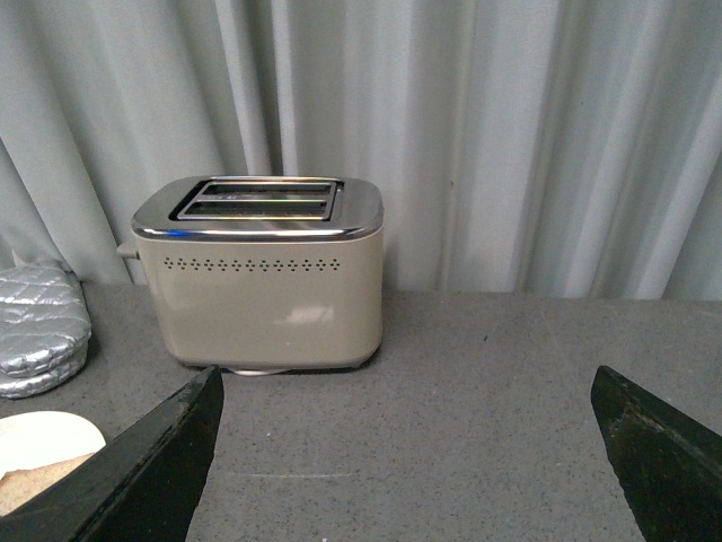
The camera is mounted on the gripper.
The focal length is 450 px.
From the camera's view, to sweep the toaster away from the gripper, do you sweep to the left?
yes

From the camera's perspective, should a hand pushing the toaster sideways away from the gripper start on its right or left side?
right

